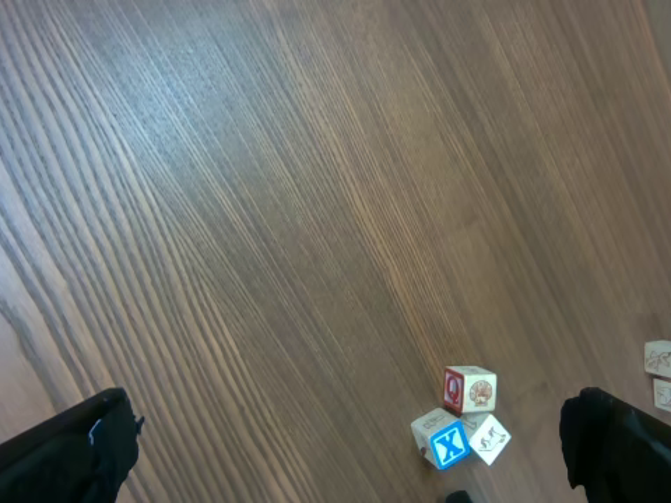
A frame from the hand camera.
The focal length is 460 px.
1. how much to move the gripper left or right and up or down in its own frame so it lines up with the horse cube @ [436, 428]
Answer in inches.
Move 2.5 in right and 7.9 in down.
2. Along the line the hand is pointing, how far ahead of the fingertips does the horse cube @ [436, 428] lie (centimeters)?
18.1 cm ahead.
